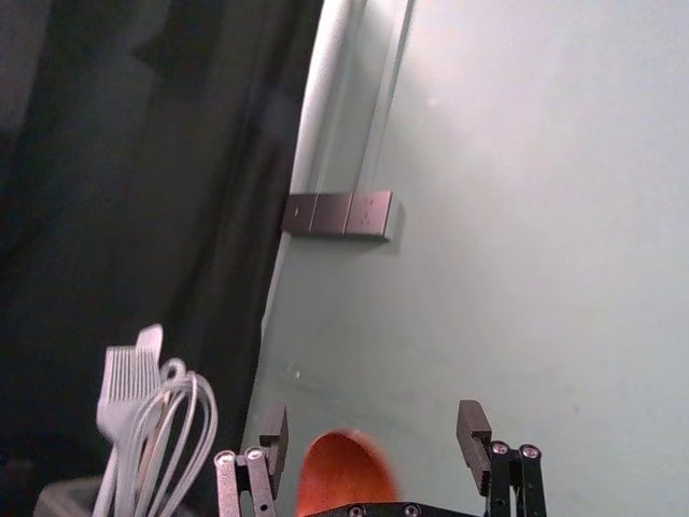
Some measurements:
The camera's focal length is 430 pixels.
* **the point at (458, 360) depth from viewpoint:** 27.2 inches
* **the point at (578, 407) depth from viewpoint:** 23.1 inches
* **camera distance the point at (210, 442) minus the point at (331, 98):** -29.3 inches
